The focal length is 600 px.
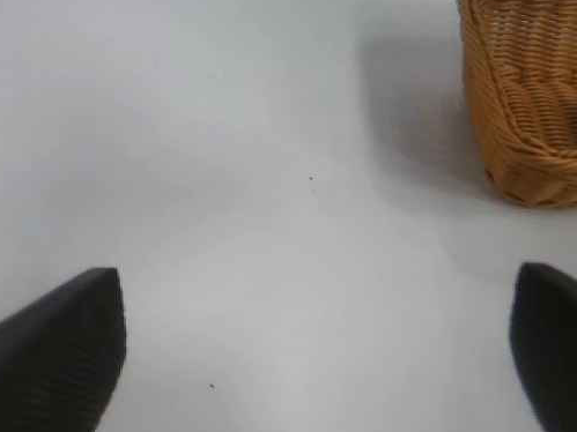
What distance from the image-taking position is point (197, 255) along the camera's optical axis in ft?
1.32

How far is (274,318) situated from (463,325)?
0.389 ft

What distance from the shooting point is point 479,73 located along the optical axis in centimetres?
40.7

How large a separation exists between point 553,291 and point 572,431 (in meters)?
0.02

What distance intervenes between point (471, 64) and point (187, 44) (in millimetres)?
255

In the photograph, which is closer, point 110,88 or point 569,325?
point 569,325

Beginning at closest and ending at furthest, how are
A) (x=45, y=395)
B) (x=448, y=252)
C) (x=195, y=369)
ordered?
1. (x=45, y=395)
2. (x=195, y=369)
3. (x=448, y=252)

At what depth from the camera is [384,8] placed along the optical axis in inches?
22.76

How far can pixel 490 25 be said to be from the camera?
1.565ft

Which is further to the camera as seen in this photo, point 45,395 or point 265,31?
point 265,31

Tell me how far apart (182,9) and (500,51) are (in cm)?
29.5

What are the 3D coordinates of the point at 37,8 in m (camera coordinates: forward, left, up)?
(0.558, 0.230, 0.191)

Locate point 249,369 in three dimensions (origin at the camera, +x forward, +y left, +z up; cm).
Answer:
(35.6, 2.2, -8.9)

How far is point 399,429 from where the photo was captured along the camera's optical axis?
33.6cm

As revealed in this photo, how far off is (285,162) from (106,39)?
0.21 metres

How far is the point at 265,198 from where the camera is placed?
0.43 metres

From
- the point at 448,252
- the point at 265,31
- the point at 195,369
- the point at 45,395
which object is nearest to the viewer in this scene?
the point at 45,395

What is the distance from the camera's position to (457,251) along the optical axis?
40.9 cm

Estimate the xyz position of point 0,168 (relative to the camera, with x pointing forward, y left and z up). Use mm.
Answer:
(447, 207, 35)

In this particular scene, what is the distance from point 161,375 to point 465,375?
6.97 inches

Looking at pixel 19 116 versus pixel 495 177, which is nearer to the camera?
pixel 495 177

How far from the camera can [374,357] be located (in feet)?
1.19

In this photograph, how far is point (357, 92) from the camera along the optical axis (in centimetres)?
50.7
